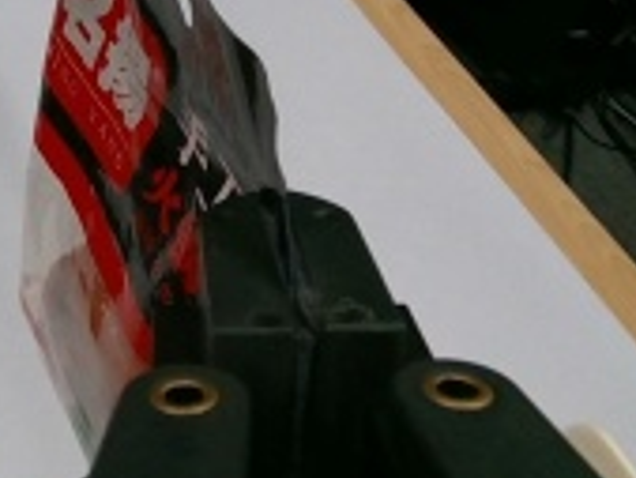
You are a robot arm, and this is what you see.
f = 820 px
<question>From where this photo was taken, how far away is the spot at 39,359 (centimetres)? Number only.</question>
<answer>33.9</answer>
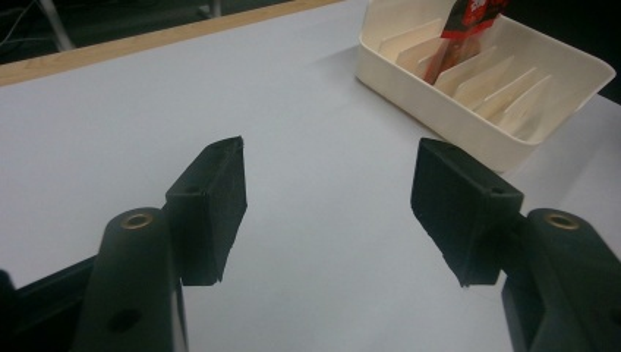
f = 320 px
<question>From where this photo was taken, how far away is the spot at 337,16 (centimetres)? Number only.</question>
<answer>53.0</answer>
